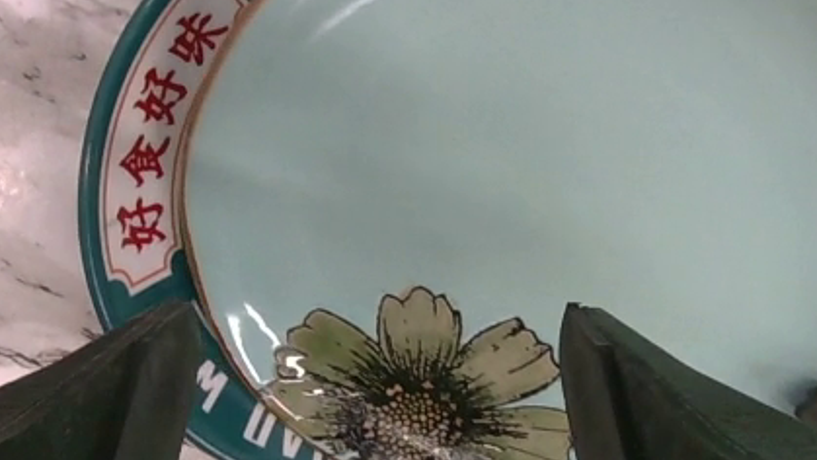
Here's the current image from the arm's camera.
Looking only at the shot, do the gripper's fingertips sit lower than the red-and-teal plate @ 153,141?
Yes.
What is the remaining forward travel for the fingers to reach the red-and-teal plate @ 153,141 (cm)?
Estimated 6.0 cm.
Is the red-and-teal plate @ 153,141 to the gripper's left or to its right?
I'm going with left.
